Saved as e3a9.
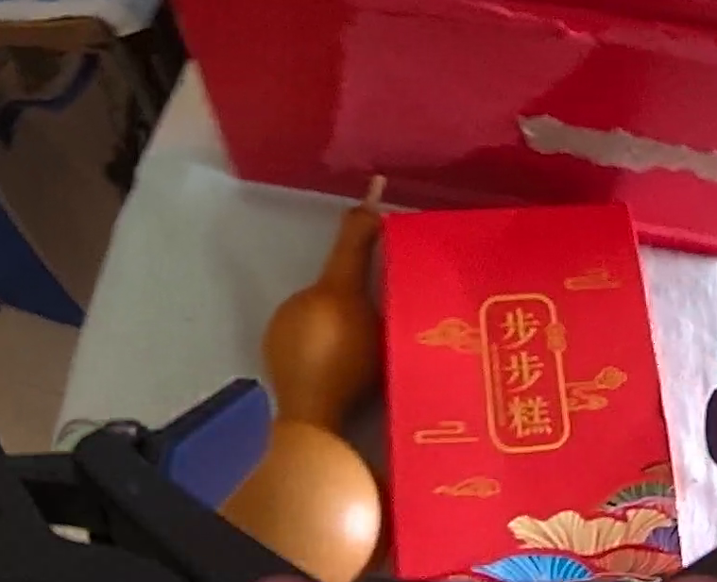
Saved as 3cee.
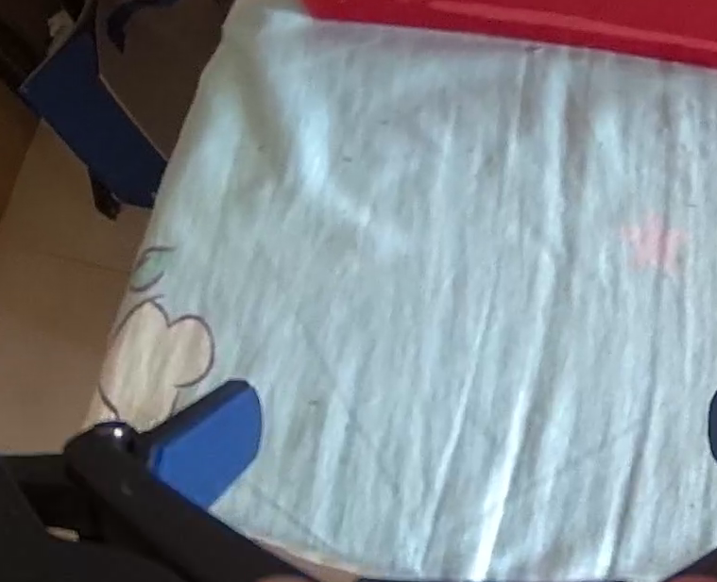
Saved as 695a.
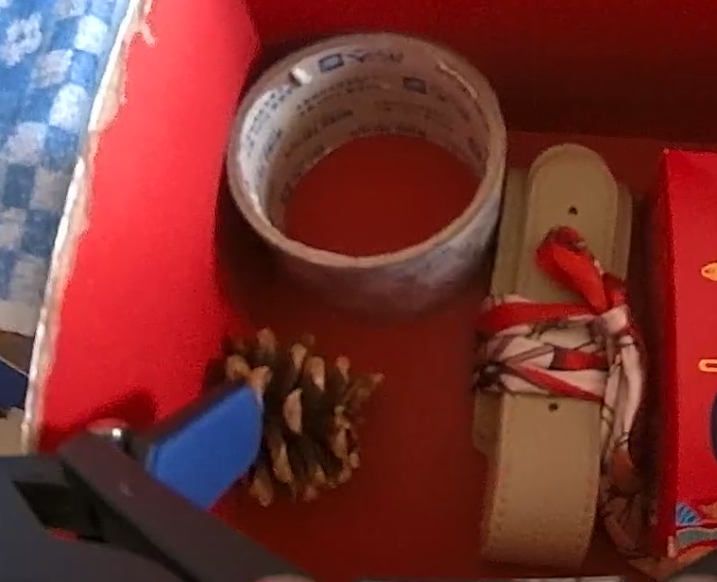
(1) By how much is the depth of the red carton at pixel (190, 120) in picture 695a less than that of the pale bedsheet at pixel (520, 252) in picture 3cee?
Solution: 50 millimetres
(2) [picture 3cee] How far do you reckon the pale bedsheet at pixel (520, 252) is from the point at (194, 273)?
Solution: 118 millimetres
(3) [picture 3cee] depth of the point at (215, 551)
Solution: 75 millimetres
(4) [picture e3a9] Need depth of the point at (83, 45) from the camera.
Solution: 362 millimetres
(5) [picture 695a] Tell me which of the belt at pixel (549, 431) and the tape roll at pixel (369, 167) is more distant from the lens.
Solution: the tape roll
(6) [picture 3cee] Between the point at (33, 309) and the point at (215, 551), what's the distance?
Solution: 1277 millimetres
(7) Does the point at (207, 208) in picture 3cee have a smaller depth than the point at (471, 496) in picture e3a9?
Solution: no
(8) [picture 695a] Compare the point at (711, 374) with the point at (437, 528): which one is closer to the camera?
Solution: the point at (711, 374)
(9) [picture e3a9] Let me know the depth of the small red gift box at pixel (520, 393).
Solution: 187 millimetres
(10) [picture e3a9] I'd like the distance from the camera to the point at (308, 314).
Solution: 210 millimetres
